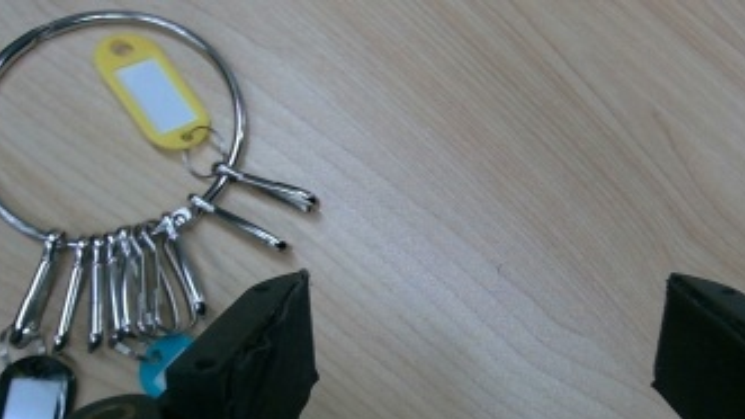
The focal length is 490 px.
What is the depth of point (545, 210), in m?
0.197
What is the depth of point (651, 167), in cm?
20.8
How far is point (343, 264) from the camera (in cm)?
17.9
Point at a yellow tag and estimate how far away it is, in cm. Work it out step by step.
Position in the image: (140, 75)
Edges: (111, 37), (193, 145)
Size in pixels = sqrt((193 - 111)**2 + (145 - 37)**2) = 136 px
True size ~ 4.9 cm
Depth = focal length * true size / size in pixels = 490 * 4.9 / 136 = 17.7 cm
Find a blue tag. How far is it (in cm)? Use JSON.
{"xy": [160, 352], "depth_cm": 16.2}
